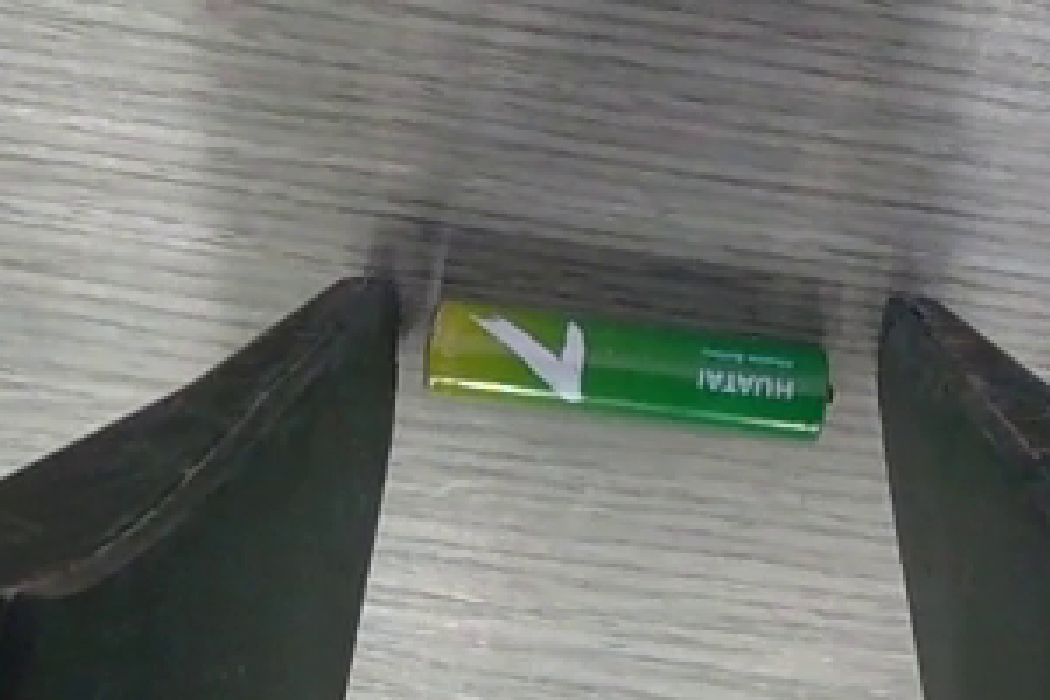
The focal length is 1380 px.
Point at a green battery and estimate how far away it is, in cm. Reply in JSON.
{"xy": [488, 351], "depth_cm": 14.2}
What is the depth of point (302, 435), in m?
0.111
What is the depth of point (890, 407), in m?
0.142
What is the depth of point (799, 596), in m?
0.168
